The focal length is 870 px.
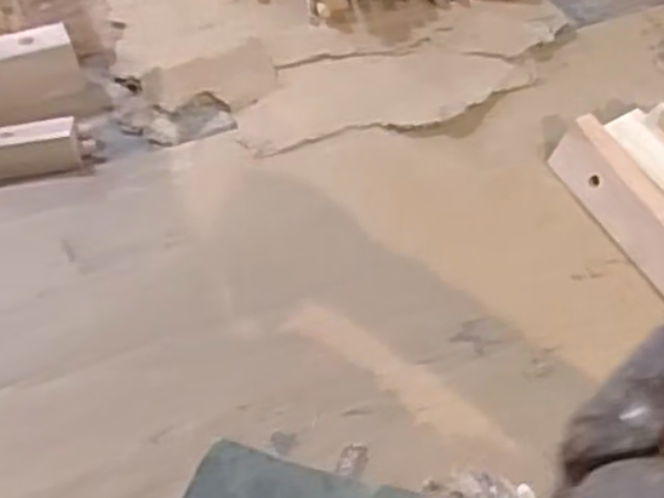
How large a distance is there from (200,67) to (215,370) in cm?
25.4

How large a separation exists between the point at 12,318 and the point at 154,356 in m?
0.093

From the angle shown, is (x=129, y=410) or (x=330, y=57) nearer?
(x=129, y=410)

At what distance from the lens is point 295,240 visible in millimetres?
609

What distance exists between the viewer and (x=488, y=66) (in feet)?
2.347

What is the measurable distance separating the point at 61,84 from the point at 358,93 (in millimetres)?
225

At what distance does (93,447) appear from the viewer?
20.80 inches

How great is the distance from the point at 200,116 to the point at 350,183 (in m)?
0.146

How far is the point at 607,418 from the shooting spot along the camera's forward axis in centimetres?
18.0

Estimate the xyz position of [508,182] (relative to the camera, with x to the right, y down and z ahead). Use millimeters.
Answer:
(133, -50, 639)

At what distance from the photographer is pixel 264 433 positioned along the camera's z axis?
1.747 feet

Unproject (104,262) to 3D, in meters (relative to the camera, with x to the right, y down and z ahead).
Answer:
(-0.148, 0.009, 0.611)

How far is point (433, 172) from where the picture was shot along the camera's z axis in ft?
2.103

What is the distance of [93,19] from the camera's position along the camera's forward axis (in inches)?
30.30

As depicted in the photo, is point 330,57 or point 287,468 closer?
point 287,468

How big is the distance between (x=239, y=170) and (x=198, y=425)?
20.3 cm

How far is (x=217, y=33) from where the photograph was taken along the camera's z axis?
0.758 meters

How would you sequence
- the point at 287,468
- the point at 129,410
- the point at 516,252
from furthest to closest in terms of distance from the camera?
the point at 516,252 > the point at 129,410 > the point at 287,468

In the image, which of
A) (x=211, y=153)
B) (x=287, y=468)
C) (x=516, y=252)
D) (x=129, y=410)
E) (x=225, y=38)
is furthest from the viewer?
(x=225, y=38)

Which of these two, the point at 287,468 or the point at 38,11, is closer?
the point at 287,468

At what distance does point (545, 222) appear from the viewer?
2.019 feet

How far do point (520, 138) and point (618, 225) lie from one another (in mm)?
110

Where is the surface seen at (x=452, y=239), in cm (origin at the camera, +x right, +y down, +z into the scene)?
(8.6, -0.7, 60.2)
